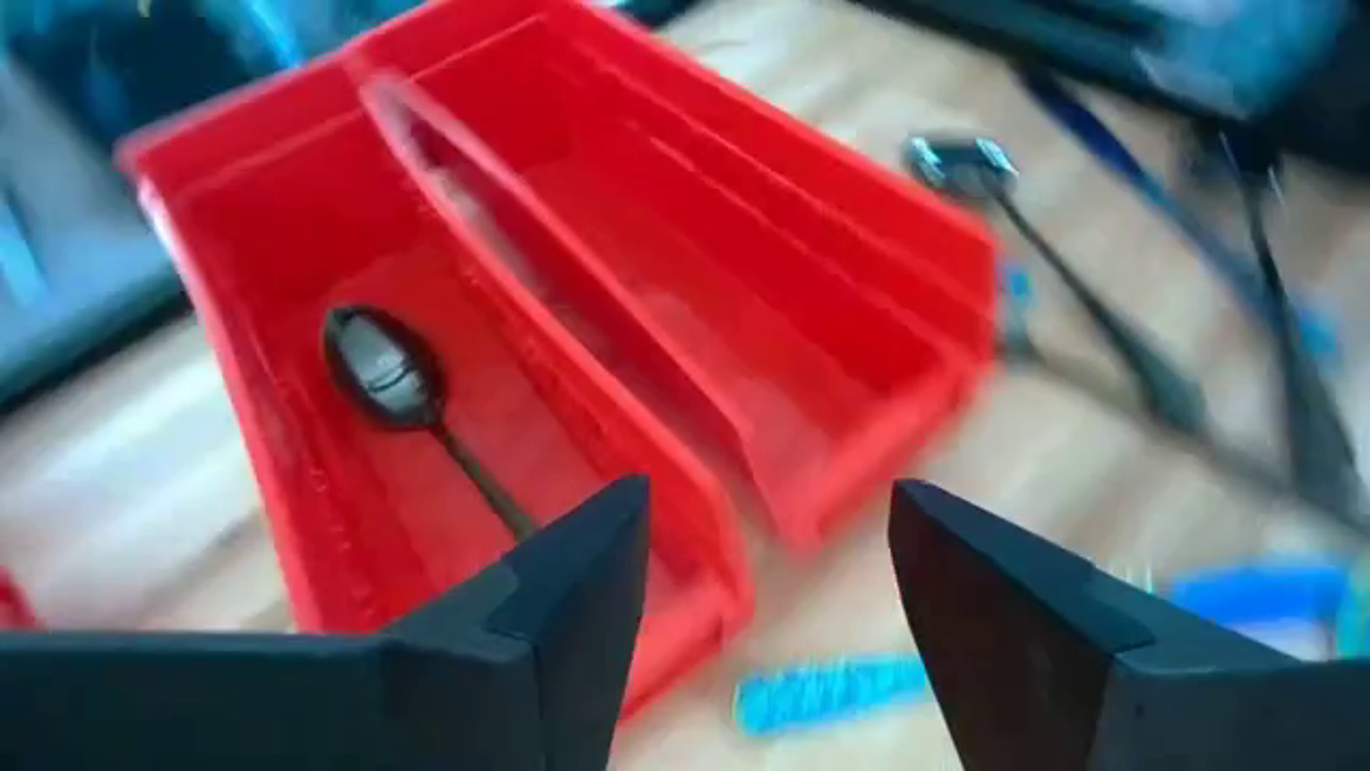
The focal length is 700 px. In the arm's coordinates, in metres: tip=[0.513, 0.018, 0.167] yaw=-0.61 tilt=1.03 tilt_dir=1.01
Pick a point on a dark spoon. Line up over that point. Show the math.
Dark spoon: pixel (397, 375)
Going straight down, the gripper lands at: (759, 740)
Gap right in the picture ≈ -0.150 m
Gap up in the picture ≈ 0.142 m
Picture right, in the arm's axes = (cos(yaw), sin(yaw)) = (cos(-0.61), sin(-0.61)) = (0.820, -0.573)
Picture up, in the arm's axes = (-sin(yaw), cos(yaw)) = (0.573, 0.820)
Move = gap right × picture right + gap up × picture up = -0.150 × (0.820, -0.573) + 0.142 × (0.573, 0.820) = (-0.042, 0.202) m
Target = tip + move = (0.513, 0.018) + (-0.042, 0.202) = (0.471, 0.220) m
Length of the move = √((-0.042)² + 0.202²) = 0.206 m
Already lined up (within 0.02 m)? 0.206 ≥ 0.02, so no
